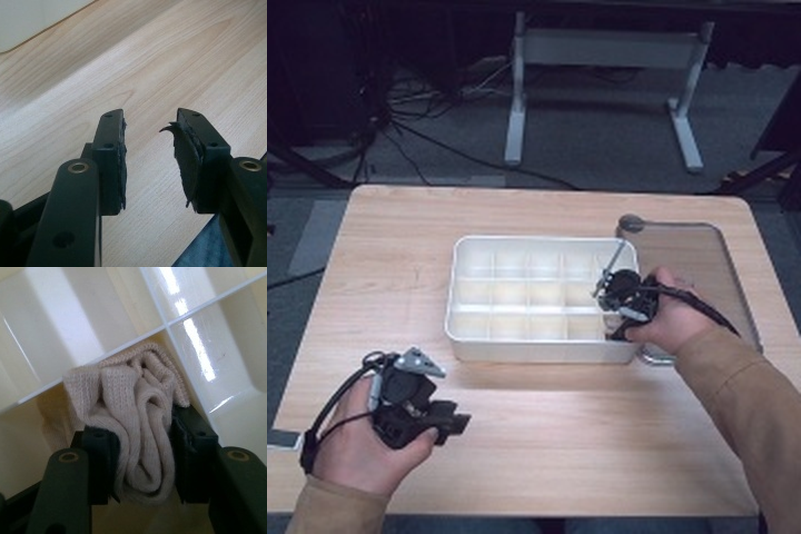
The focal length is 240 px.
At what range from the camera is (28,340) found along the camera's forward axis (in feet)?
0.390

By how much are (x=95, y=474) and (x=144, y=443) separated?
1.9 cm

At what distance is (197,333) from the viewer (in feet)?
0.421

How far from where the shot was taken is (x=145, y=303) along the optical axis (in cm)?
12.4

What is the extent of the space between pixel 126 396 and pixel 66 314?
0.213 ft

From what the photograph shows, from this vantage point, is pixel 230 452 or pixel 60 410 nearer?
pixel 230 452

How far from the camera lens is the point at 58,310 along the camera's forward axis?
0.389ft

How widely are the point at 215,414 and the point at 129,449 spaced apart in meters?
0.072

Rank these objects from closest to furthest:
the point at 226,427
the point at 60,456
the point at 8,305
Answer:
the point at 60,456
the point at 8,305
the point at 226,427

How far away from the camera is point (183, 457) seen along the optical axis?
0.247 ft

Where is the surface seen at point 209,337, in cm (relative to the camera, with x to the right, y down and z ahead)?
(4.0, -3.3, 13.0)

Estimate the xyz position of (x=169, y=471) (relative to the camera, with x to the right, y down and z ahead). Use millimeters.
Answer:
(12, 24, 82)

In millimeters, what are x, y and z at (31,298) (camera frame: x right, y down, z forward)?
(-50, -50, 116)

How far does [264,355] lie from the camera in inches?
5.29

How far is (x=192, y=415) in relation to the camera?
0.283 ft

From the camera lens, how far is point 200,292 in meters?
0.127

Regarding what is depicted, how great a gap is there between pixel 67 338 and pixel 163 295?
54 mm

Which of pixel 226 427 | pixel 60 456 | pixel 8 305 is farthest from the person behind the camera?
pixel 226 427

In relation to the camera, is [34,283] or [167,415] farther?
[34,283]

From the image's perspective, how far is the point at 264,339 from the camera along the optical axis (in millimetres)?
133

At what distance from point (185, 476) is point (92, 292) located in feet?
0.314

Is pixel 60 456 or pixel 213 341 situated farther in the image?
pixel 213 341
